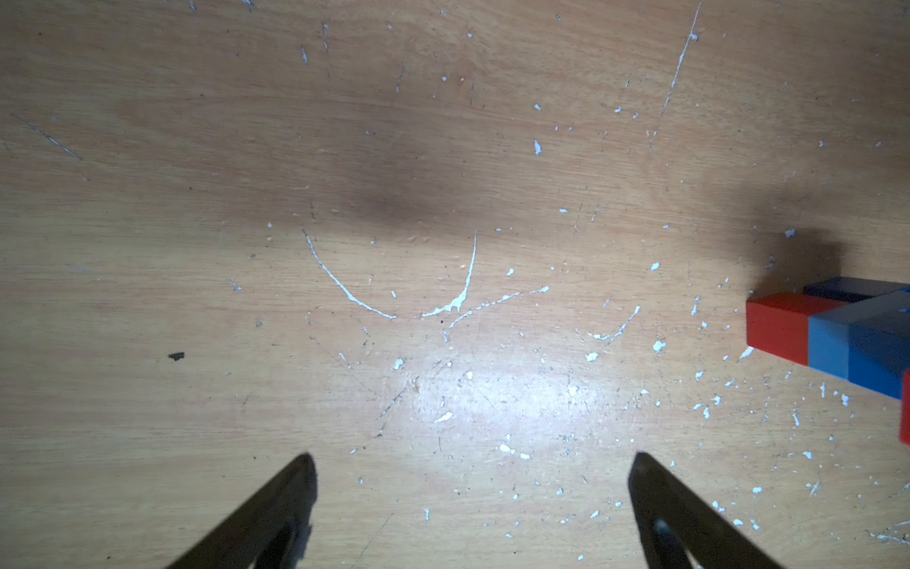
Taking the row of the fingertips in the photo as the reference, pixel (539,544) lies below it.
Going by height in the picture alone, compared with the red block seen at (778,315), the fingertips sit lower.
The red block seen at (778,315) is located 0.248 meters from the end effector's fingertips.
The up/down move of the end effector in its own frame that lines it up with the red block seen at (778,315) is 0.026 meters down.
